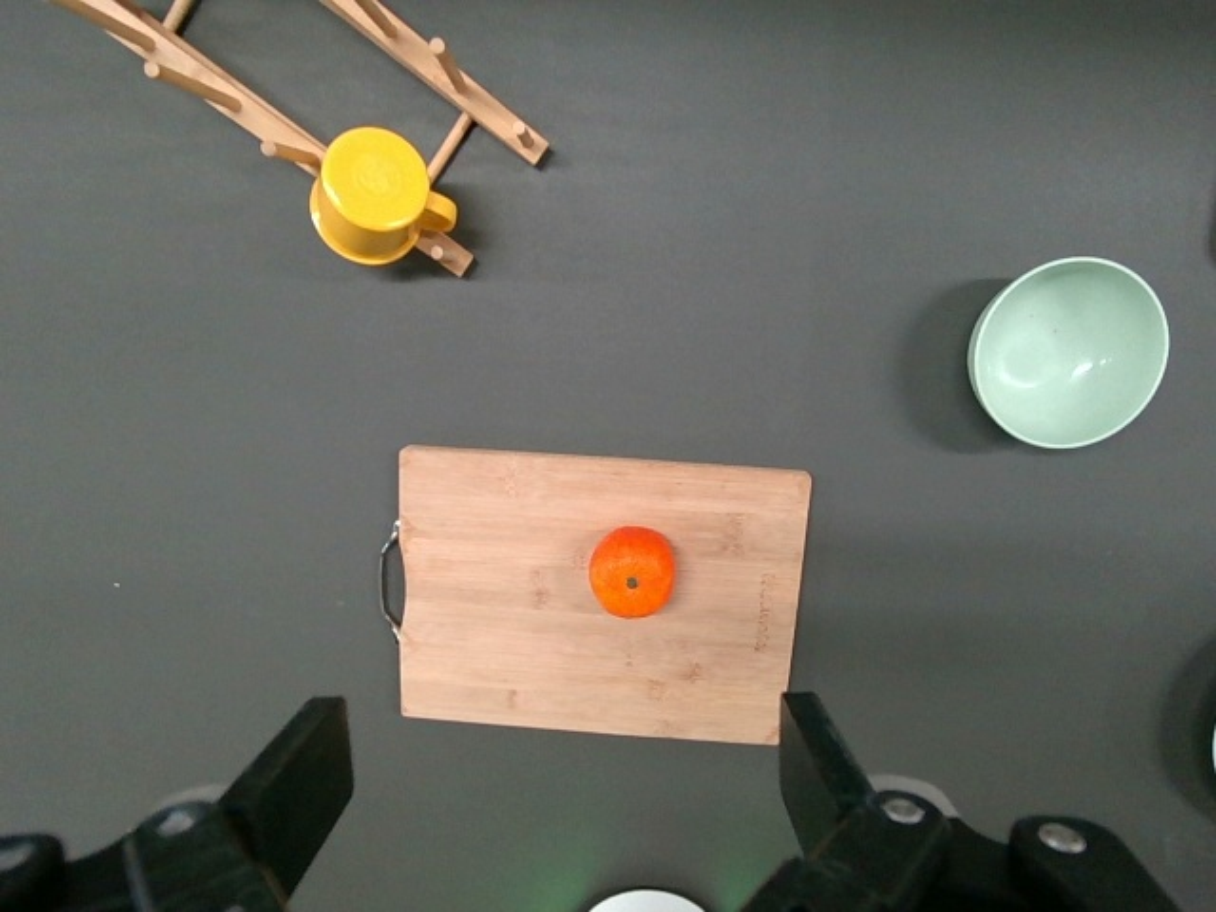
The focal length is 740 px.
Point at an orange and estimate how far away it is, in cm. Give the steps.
Pixel: (631, 570)
Edges: (632, 527), (632, 616)
Span in pixels = 616 - 527 = 89 px
Actual span ~ 6.7 cm
Depth = focal length * actual span / span in pixels = 740 * 6.7 / 89 = 55.7 cm
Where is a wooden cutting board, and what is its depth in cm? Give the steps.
Pixel: (508, 637)
Edges: (406, 581), (797, 608)
Span in pixels = sqrt((797 - 406)**2 + (608 - 581)**2) = 392 px
Actual span ~ 32.3 cm
Depth = focal length * actual span / span in pixels = 740 * 32.3 / 392 = 61.0 cm
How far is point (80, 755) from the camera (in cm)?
67.2
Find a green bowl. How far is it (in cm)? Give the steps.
Pixel: (1070, 346)
Edges: (1020, 277), (1121, 429)
Span in pixels = sqrt((1121 - 1020)**2 + (429 - 277)**2) = 182 px
Actual span ~ 13.0 cm
Depth = focal length * actual span / span in pixels = 740 * 13.0 / 182 = 52.9 cm
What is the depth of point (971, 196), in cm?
54.7
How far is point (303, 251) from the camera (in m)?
0.577
